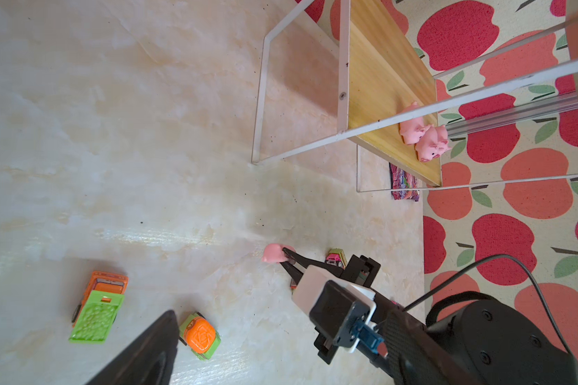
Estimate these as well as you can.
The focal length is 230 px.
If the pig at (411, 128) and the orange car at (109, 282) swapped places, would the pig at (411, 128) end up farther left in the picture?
yes

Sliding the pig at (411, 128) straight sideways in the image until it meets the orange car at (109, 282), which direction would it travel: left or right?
left

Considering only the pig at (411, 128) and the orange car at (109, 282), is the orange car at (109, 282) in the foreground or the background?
the foreground

